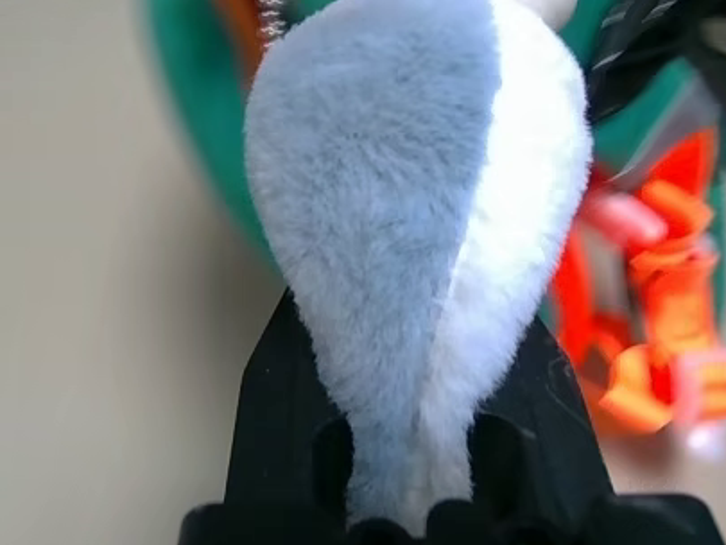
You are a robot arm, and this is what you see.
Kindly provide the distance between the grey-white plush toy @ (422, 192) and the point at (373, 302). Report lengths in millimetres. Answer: 14 mm.
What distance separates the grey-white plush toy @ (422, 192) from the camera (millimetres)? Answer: 85 mm.
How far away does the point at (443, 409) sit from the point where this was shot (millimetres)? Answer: 84 mm.
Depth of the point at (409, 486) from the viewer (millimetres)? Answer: 84 mm.
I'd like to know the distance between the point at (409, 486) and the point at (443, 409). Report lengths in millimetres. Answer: 10 mm.
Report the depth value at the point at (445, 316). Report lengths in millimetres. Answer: 84 mm.
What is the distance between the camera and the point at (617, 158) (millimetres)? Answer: 230 mm.
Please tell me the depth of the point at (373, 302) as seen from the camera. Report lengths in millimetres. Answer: 86 mm.
